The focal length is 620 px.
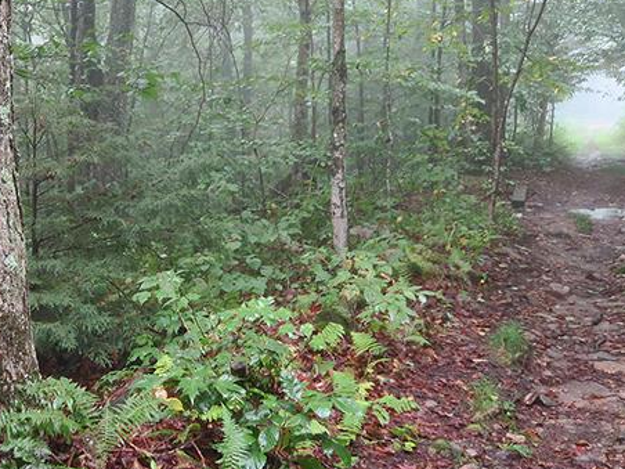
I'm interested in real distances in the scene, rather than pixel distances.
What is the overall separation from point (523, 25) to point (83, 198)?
14.3m

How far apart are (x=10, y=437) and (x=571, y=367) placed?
5.41 meters

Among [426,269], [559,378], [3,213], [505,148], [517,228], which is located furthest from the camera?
[505,148]

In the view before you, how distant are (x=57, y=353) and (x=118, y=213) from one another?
1522 mm

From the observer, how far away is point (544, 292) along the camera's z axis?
869 cm

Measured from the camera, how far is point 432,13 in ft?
54.0

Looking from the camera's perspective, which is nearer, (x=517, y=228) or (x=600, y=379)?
(x=600, y=379)

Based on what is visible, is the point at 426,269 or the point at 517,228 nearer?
the point at 426,269

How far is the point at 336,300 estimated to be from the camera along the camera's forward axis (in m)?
6.47

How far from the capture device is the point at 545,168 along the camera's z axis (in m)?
18.0

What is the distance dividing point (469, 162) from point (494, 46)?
512 centimetres

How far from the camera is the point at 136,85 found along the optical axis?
5.20 m

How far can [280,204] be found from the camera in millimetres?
10486

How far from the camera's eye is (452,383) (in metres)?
5.93

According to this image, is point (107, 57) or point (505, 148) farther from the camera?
point (505, 148)

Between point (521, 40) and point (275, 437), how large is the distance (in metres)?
14.3

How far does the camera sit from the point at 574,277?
9.37 metres

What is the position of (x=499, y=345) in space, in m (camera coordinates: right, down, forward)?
(1.69, 1.01, 6.74)

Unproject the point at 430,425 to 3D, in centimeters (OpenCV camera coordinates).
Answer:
(79, 136, 511)

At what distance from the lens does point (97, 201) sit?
19.6 ft

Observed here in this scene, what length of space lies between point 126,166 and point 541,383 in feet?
14.8

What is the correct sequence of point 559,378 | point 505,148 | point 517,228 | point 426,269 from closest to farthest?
point 559,378 → point 426,269 → point 517,228 → point 505,148

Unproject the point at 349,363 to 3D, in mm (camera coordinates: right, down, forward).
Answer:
(246, 1057, 5645)
